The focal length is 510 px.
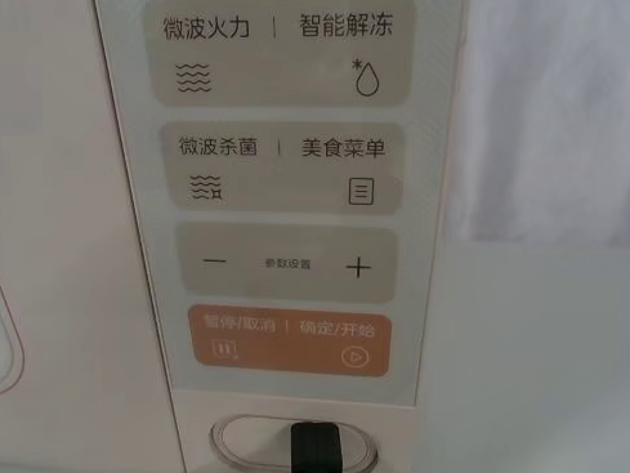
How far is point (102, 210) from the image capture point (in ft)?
0.440

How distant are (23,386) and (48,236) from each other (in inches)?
2.62

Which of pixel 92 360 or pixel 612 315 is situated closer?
pixel 92 360

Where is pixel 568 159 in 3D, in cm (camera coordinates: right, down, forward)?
(21.3, -6.5, 44.0)

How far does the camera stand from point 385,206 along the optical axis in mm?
126

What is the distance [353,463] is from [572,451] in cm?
10.9

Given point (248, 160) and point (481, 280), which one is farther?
point (481, 280)

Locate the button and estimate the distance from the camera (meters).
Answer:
(245, 442), 0.170 meters

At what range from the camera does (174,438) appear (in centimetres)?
17.4

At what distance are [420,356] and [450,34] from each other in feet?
0.281

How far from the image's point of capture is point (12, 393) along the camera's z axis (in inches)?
6.81

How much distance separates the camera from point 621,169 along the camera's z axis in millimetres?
439

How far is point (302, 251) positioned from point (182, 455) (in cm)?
9.9

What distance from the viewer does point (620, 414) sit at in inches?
9.38

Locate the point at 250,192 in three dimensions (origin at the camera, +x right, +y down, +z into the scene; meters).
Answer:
(-0.016, -0.011, 0.127)

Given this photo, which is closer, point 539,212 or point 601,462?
point 601,462

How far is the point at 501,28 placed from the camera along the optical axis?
0.400m

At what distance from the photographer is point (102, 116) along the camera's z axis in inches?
4.81
